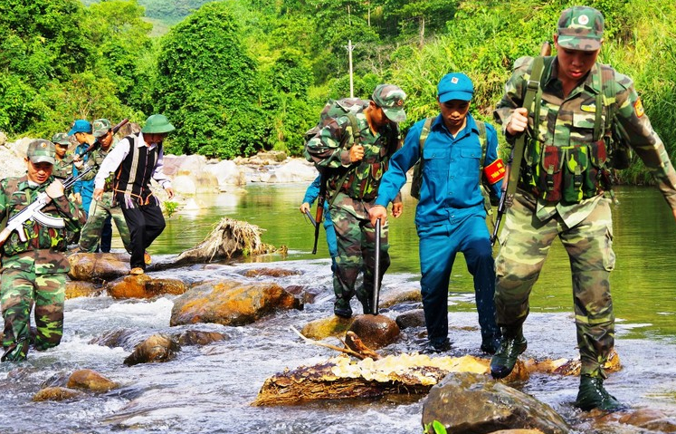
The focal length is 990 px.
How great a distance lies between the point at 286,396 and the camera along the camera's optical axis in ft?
20.5

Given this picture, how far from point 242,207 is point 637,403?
68.9ft

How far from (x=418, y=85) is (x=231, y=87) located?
70.8 ft

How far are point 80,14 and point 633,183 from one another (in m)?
31.9

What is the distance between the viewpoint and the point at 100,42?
65.3m

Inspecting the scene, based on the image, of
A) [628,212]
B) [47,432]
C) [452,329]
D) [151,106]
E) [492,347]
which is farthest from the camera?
[151,106]

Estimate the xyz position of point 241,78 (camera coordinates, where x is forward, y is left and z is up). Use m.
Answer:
(53.89, 5.29, 7.57)

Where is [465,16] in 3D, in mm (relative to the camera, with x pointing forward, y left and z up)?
(53425, -6901, 10817)

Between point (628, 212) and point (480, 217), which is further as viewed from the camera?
point (628, 212)

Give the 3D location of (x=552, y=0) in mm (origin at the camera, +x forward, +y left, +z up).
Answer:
(38688, -8394, 8465)

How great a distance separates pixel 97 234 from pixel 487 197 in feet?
26.1

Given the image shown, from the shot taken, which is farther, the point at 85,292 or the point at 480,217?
the point at 85,292

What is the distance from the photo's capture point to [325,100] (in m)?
68.2

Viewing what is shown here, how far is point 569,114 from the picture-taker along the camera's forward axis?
5244mm

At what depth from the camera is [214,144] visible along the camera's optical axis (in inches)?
2033

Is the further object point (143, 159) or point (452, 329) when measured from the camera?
point (143, 159)

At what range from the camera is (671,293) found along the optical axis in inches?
383

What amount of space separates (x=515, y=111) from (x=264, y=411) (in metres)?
2.40

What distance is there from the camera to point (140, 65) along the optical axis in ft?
188

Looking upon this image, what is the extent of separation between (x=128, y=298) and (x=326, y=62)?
222 feet

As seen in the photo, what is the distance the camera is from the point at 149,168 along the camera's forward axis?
1226 centimetres

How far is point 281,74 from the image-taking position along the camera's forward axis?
2345 inches

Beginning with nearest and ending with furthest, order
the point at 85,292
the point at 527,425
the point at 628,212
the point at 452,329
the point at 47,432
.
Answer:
the point at 527,425
the point at 47,432
the point at 452,329
the point at 85,292
the point at 628,212
